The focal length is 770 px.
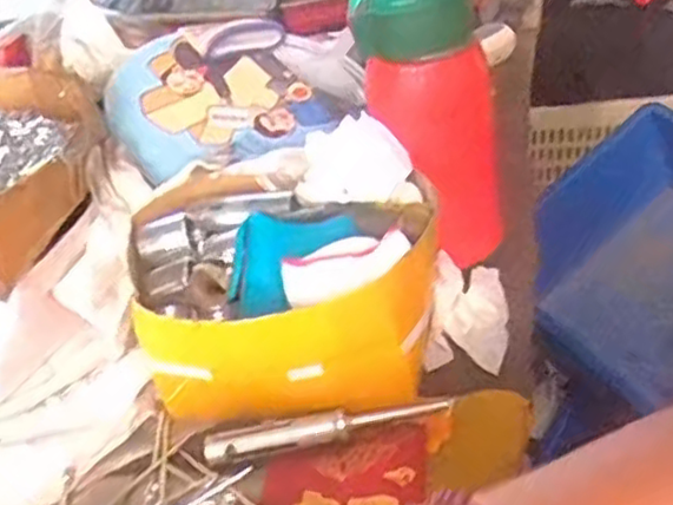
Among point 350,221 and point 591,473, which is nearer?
point 591,473

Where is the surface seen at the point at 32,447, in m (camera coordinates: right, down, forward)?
(-0.181, 0.117, 0.471)

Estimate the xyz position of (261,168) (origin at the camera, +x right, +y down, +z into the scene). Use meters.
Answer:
(-0.048, -0.054, 0.500)

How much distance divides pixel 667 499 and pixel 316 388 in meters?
0.190

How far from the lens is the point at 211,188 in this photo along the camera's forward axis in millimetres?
499

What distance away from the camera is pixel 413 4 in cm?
44.5

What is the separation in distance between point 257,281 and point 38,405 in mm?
176

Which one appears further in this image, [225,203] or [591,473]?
[225,203]

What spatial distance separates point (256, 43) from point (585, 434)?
0.605m

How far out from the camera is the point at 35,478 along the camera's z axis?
452mm

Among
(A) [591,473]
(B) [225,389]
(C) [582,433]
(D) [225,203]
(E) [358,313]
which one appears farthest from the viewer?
(C) [582,433]

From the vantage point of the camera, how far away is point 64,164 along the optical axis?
47.1 centimetres

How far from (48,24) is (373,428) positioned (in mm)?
437

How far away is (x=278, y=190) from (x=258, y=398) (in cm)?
13.1

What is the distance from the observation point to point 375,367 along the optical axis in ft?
1.375

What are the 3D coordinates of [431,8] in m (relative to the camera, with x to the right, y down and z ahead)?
(0.055, -0.141, 0.445)

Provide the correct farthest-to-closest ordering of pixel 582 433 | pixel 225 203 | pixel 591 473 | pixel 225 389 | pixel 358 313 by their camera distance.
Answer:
pixel 582 433 → pixel 225 203 → pixel 225 389 → pixel 358 313 → pixel 591 473

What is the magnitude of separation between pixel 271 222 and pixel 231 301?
0.050 m

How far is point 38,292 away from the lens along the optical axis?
490 millimetres

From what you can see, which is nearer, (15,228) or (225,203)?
(15,228)

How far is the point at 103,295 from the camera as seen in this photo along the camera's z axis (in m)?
0.504

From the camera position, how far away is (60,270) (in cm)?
49.9

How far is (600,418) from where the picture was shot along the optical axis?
0.913 m
